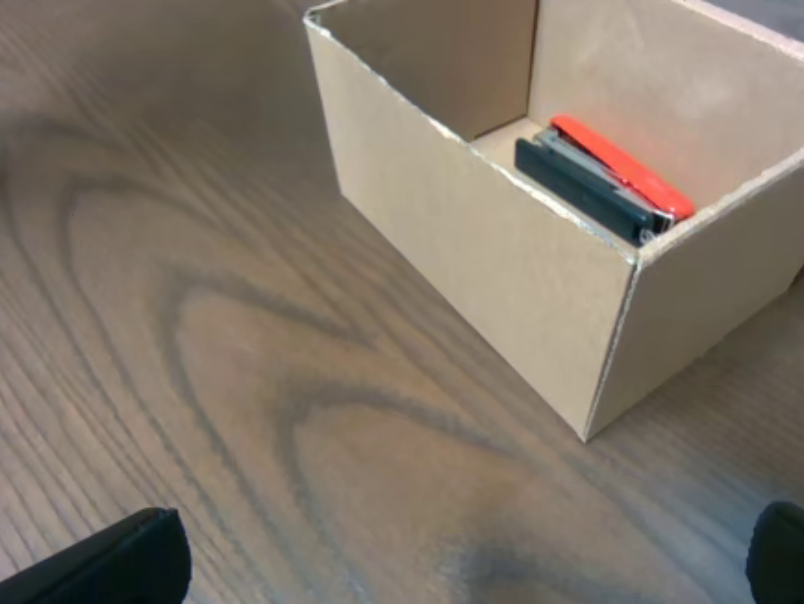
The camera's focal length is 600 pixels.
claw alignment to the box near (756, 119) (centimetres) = 12.3 right and 4.8 up
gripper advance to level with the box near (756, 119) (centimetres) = 19.5
